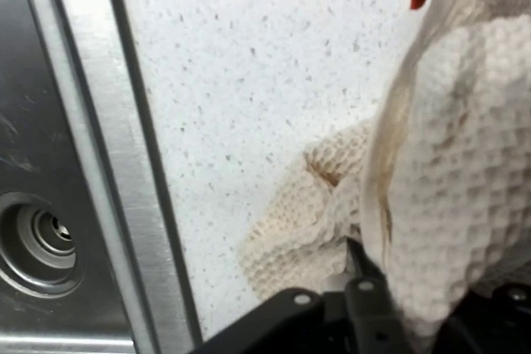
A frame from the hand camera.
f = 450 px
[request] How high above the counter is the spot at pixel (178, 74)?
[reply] Its height is 0 mm.
